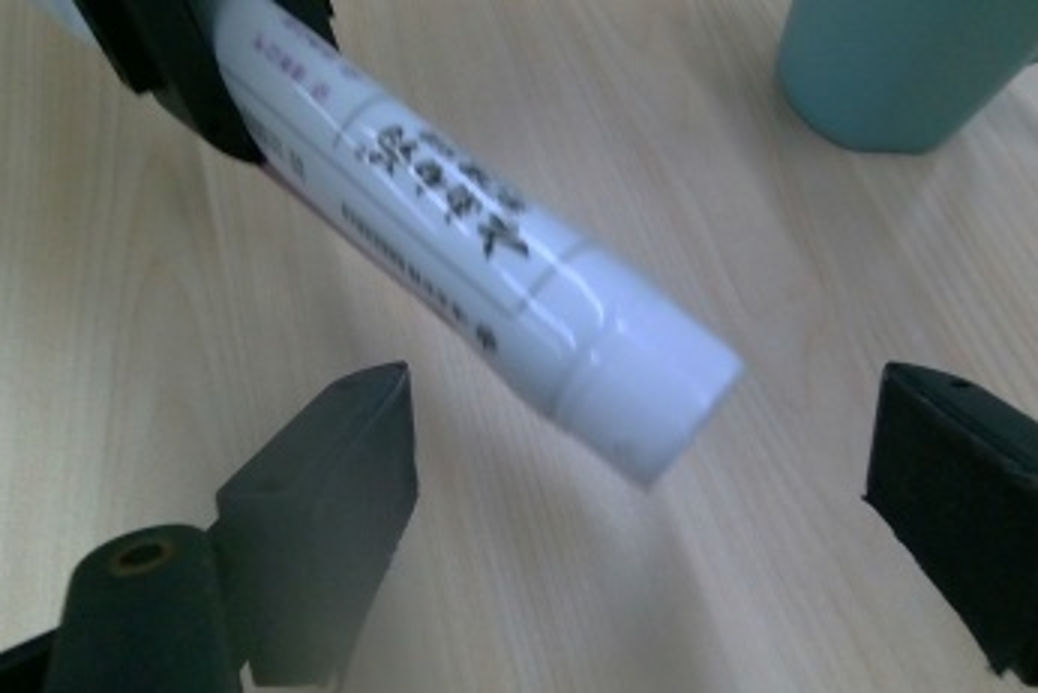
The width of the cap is 2.0 cm.
